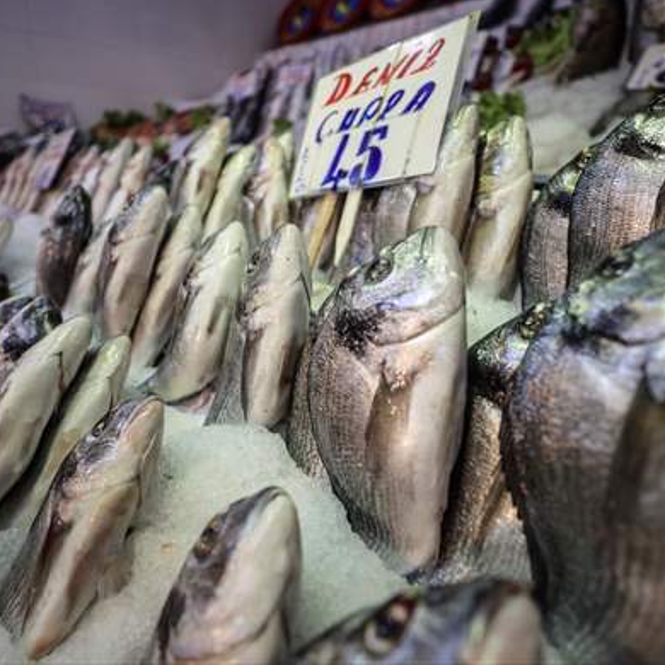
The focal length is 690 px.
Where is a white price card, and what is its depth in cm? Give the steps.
Location: (382, 113)
Endpoints: (292, 196), (476, 26)
Size in the image = sqrt((476 - 292)**2 + (196 - 26)**2) = 251 px
Physical size ~ 23.2 cm
Distance = focal length * physical size / size in the image = 690 * 23.2 / 251 = 63.8 cm
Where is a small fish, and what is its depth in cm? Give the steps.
Location: (84, 527)
Endpoints: (23, 650), (152, 398)
Size in the image = sqrt((152 - 23)**2 + (650 - 398)**2) = 283 px
Physical size ~ 16.6 cm
Distance = focal length * physical size / size in the image = 690 * 16.6 / 283 = 40.5 cm
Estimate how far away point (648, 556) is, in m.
0.278
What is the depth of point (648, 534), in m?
0.276
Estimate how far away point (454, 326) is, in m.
0.390
